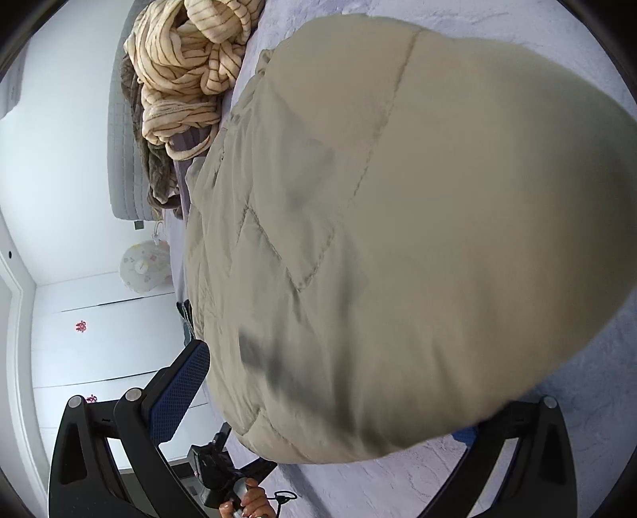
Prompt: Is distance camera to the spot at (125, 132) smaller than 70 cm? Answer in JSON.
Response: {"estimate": false}

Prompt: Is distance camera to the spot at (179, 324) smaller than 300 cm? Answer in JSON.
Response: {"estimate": true}

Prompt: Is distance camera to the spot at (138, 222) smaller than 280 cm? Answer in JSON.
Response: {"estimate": true}

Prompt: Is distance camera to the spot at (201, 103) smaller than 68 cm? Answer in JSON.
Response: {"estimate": true}

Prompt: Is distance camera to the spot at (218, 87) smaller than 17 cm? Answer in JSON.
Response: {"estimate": false}

